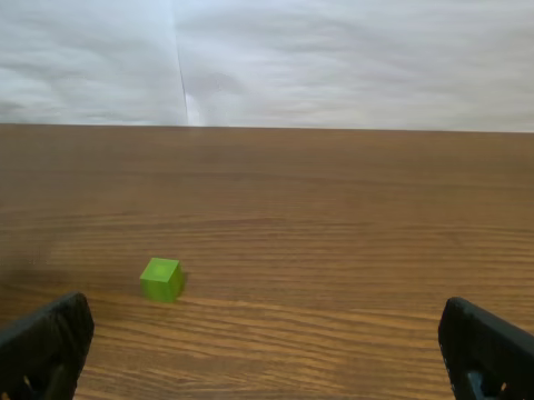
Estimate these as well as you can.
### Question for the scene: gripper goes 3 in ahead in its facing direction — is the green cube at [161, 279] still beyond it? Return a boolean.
True

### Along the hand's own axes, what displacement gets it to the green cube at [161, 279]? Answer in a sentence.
You'd move 3.6 in left, 5.2 in down and 6.7 in forward.

